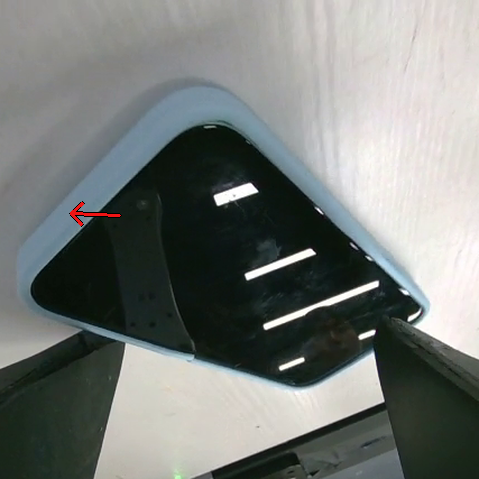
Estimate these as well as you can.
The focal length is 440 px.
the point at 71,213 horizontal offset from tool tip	Left 44 mm
